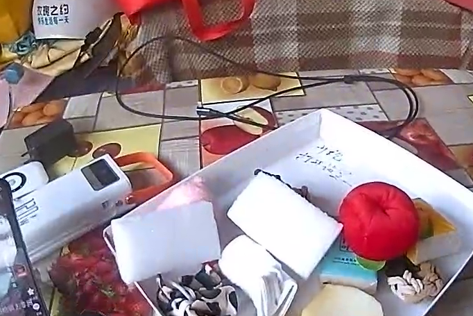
Q: Getting the rolled white cloth @ (260,278) to the white power bank @ (68,201) means moving it which way on screen, right or left?
[1] left
[2] right
A: [1] left
Q: The black-and-white scrunchie @ (196,301): which way does the white power bank @ (68,201) have to move to get there, right or left?
[1] right
[2] left
A: [1] right
Q: Is the rolled white cloth @ (260,278) more than 2cm in width?
[1] No
[2] Yes
A: [2] Yes
Q: Using the wrist camera's axes, express the position of the red plush ball @ (378,219) relative to the black-and-white scrunchie @ (196,301) as left/right, up/down and forward/back distances.
[1] left by 14cm, down by 6cm, forward by 2cm
[2] left by 14cm, up by 6cm, forward by 2cm
[3] right by 14cm, up by 6cm, forward by 2cm
[4] right by 14cm, down by 6cm, forward by 2cm
A: [3] right by 14cm, up by 6cm, forward by 2cm
Q: Is the red plush ball @ (378,219) too big across to fit between gripper fingers set to 20cm?
[1] No
[2] Yes
A: [1] No
